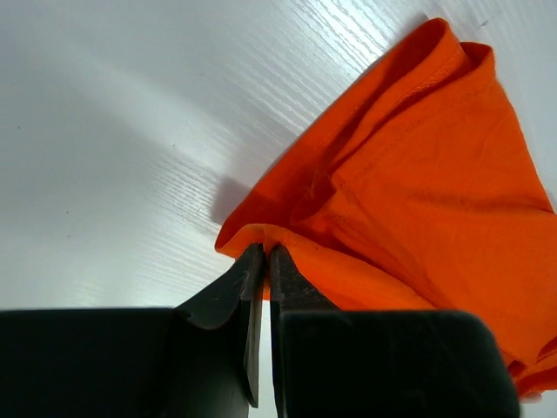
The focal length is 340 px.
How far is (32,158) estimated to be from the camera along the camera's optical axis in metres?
0.164

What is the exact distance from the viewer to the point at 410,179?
0.717 ft

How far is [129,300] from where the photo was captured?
22.6cm

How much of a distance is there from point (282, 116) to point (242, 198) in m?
0.054

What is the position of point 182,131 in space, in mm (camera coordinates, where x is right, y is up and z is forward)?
(-51, 42, 175)

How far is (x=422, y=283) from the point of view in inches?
10.81

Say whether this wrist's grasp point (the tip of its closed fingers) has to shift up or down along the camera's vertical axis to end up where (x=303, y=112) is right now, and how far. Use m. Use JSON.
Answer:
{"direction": "up", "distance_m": 0.072}

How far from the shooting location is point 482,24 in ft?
0.599

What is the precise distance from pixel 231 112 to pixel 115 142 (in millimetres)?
60

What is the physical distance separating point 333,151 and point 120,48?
0.118 metres

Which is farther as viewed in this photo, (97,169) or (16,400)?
(97,169)

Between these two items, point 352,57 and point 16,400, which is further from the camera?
point 352,57

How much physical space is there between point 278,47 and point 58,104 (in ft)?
0.348

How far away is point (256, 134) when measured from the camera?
7.31 inches

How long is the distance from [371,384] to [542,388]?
559 millimetres

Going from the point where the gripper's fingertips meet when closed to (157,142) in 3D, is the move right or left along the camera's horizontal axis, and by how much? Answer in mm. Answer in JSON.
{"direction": "left", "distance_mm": 58}

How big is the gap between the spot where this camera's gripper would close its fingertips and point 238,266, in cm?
3.7

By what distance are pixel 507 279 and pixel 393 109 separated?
0.216 metres

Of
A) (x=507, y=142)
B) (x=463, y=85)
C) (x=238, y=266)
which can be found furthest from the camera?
(x=507, y=142)

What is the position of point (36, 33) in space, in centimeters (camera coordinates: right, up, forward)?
(-10.1, 7.4, 13.9)

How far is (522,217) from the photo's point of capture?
0.261 meters

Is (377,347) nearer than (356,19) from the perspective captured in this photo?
Yes

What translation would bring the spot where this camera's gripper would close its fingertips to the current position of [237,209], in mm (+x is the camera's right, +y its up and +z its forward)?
(-21, 19, 58)

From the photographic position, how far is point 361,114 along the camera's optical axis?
191 millimetres

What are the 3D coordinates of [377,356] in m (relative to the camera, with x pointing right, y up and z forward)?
(0.009, -0.013, 0.031)

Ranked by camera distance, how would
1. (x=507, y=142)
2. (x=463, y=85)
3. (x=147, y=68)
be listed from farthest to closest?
1. (x=507, y=142)
2. (x=463, y=85)
3. (x=147, y=68)

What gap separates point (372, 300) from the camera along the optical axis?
0.242 metres
